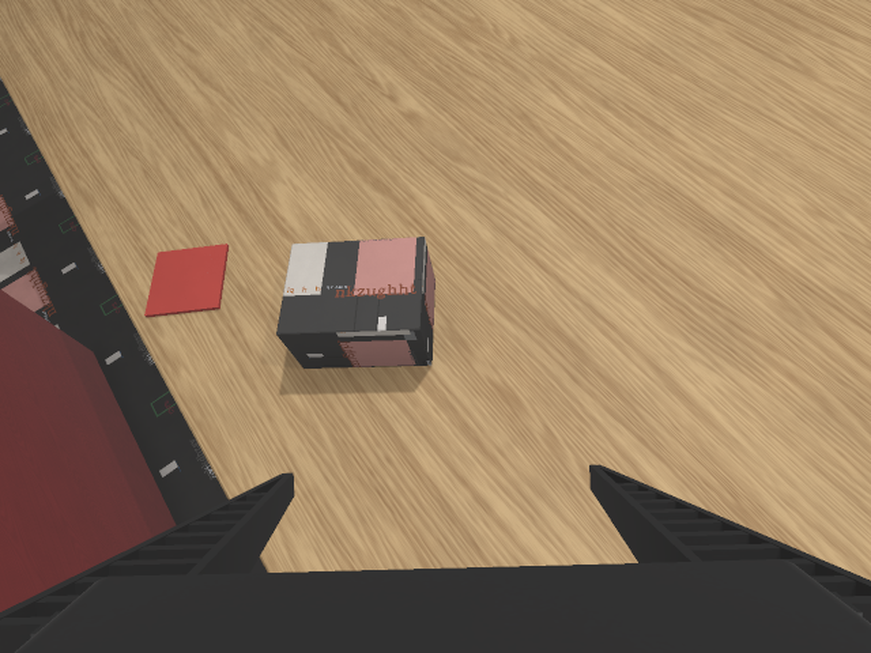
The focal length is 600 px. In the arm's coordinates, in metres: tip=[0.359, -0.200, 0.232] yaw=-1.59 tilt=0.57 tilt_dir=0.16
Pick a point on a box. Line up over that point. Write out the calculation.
Box: at (359, 304)
Going straight down, the gripper lands at: (494, 582)
Error right in the picture ≈ -0.083 m
Error up in the picture ≈ 0.187 m
Picture right, in the arm's axes = (cos(yaw), sin(yaw)) = (cos(-1.59), sin(-1.59)) = (-0.019, -1.000)
Picture up, in the arm's axes = (-sin(yaw), cos(yaw)) = (1.000, -0.019)
Move = error right × picture right + error up × picture up = -0.083 × (-0.019, -1.000) + 0.187 × (1.000, -0.019) = (0.189, 0.079) m
New position = tip + move = (0.359, -0.200) + (0.189, 0.079) = (0.548, -0.121) m
Length of the move = √(0.189² + 0.079²) = 0.205 m
Lined up before moving (within 0.02 m)? 0.205 ≥ 0.02, so no
